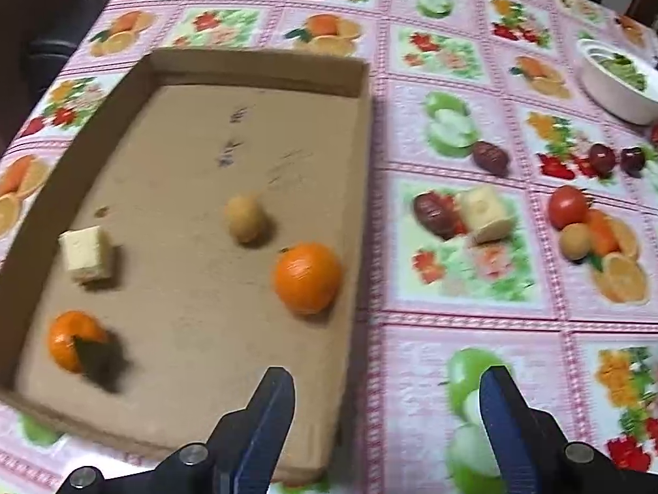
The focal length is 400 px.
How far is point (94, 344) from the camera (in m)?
0.15
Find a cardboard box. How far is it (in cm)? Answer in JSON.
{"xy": [197, 127], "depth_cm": 27.6}
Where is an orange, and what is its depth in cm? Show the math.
Position in the image: (306, 277)
Edges: (283, 301), (333, 252)
Size in pixels = √((333 − 283)² + (301 − 252)²) = 70 px
Physical size ≈ 3.5 cm
Depth = focal length × physical size ÷ size in pixels = 400 × 3.5 ÷ 70 = 20.0 cm
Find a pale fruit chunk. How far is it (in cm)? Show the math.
Position in the image: (484, 212)
Edges: (471, 188), (499, 240)
Size in pixels = √((499 − 471)² + (240 − 188)²) = 59 px
Physical size ≈ 3.8 cm
Depth = focal length × physical size ÷ size in pixels = 400 × 3.8 ÷ 59 = 25.8 cm
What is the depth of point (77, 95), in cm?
28.3
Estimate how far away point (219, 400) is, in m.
0.18
